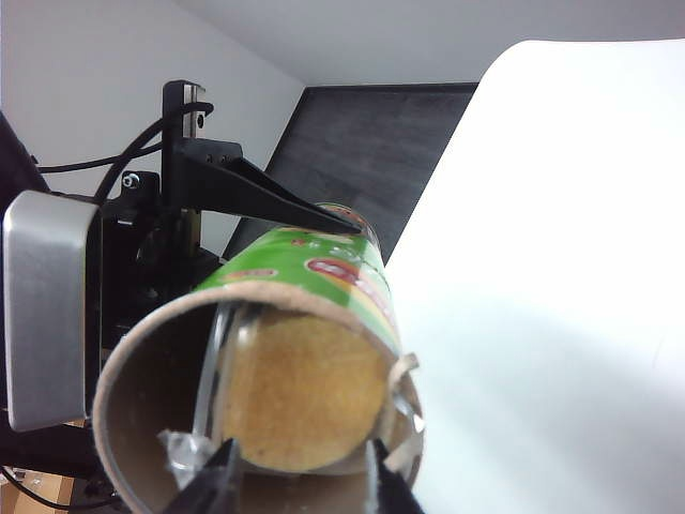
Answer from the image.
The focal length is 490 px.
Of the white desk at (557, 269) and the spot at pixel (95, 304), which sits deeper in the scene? the white desk at (557, 269)
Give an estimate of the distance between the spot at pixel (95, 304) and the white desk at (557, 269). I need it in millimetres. roughly 357mm
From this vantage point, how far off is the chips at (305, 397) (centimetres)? roughly 13.0cm
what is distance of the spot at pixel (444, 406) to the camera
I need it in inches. roughly 17.8in
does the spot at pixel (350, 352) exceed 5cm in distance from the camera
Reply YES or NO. YES
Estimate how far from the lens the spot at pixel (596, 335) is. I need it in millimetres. roughly 356mm
